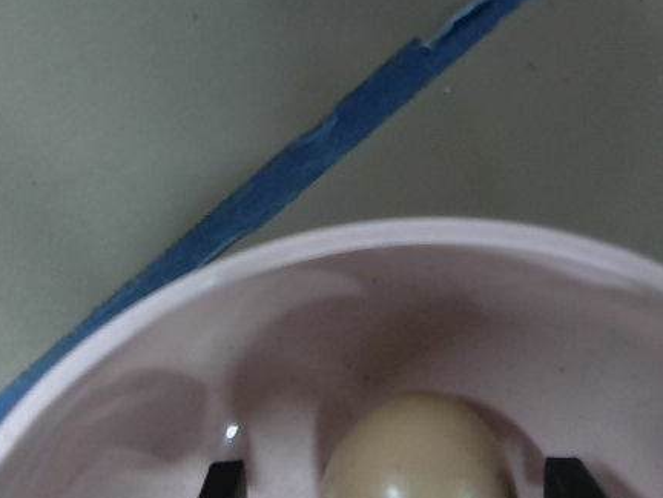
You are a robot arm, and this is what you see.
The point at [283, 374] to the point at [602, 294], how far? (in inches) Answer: 2.9 in
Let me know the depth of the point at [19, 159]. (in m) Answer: 0.158 m
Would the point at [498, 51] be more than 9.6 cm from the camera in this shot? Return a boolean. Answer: True
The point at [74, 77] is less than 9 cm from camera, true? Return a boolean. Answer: False
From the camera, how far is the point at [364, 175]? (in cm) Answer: 16.1 cm
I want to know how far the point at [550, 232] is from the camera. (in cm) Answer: 16.3 cm
